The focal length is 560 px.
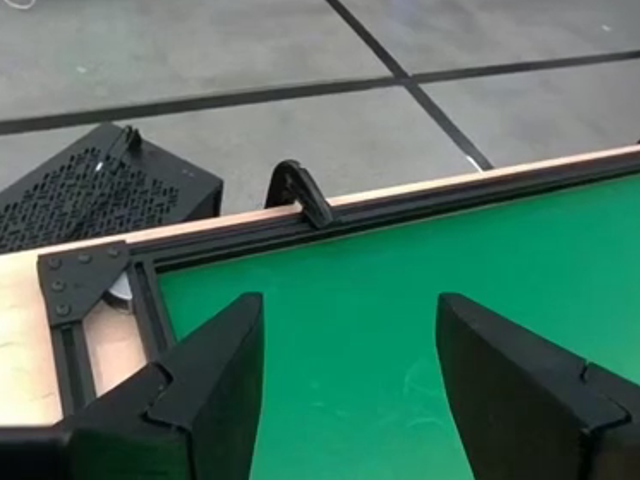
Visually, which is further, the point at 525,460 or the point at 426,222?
the point at 426,222

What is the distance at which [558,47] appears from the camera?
9.042 ft

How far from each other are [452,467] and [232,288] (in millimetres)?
196

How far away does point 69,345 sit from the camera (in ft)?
1.145

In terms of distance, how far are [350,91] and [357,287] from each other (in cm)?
180.9

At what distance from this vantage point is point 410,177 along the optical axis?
1.872 meters

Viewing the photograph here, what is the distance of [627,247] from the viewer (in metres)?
0.547

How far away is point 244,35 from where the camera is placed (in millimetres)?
2289

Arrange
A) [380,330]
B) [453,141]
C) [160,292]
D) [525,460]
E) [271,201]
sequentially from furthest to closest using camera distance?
[453,141], [271,201], [380,330], [160,292], [525,460]

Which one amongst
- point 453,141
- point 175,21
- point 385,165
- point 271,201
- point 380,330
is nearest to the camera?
point 380,330

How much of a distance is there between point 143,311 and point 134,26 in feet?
6.993

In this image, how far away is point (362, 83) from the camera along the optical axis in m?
2.220

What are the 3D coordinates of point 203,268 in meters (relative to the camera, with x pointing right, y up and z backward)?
(-0.091, -0.022, -0.430)

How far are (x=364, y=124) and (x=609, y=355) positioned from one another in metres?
1.656

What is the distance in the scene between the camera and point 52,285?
0.364m

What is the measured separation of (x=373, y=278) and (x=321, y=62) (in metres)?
1.954

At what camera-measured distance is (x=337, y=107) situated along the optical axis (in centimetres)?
207.1

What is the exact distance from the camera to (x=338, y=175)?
1.809 meters

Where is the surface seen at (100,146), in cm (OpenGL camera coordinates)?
(-35.2, 15.0, -87.1)

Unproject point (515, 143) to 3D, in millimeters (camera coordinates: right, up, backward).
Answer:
(744, 371, -2130)

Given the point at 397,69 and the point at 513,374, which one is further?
the point at 397,69

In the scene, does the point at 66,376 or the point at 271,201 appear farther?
the point at 271,201

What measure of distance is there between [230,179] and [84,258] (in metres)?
1.348
